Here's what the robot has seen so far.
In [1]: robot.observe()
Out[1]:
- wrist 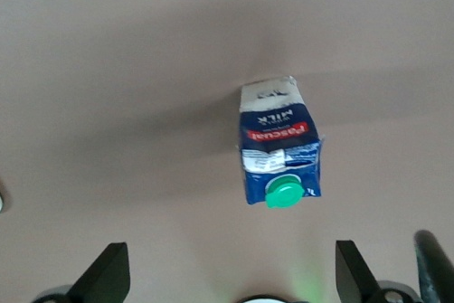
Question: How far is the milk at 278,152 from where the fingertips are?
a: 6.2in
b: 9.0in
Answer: a

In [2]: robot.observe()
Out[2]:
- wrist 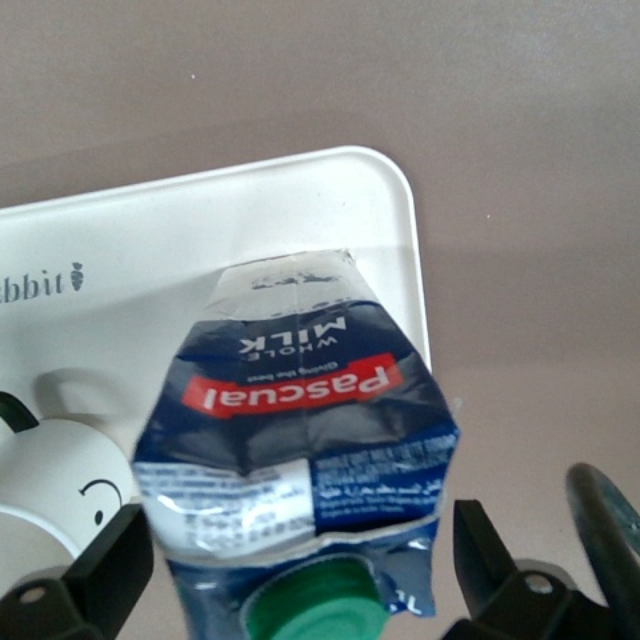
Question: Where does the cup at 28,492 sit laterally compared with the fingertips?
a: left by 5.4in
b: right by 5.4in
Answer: a

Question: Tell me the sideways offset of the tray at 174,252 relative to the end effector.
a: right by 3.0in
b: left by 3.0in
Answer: b

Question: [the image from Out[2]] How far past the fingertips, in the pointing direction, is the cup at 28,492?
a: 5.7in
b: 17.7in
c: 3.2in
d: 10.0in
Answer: c

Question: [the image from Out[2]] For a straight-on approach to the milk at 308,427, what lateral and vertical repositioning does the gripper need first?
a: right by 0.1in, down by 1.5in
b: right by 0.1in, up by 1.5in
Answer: b

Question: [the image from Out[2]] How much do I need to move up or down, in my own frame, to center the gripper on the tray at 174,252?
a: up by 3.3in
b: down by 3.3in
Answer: a

